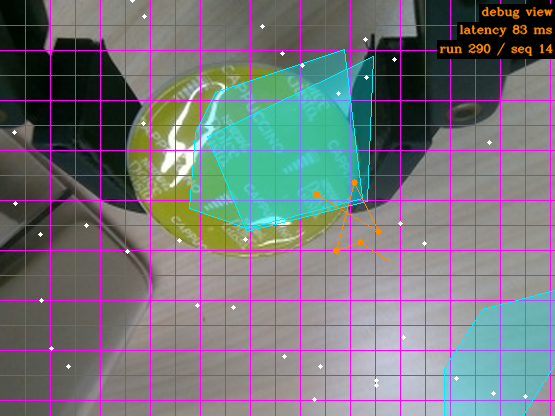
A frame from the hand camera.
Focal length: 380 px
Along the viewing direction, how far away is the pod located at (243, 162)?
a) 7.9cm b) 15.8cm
a)

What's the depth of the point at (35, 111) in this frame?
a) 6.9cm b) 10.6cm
a)

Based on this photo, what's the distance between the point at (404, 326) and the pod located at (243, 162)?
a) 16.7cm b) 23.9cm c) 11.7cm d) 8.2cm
a)

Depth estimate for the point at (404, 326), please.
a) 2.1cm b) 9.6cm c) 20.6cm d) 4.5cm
c)

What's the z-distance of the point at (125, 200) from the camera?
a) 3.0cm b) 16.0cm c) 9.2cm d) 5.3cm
c)

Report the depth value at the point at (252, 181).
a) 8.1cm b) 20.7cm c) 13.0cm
a)

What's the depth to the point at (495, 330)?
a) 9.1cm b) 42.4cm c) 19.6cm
c)

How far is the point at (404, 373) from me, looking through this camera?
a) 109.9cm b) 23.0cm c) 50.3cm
b)

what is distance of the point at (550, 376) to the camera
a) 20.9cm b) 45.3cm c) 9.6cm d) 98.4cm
a)

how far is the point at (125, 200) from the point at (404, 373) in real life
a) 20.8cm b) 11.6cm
a)

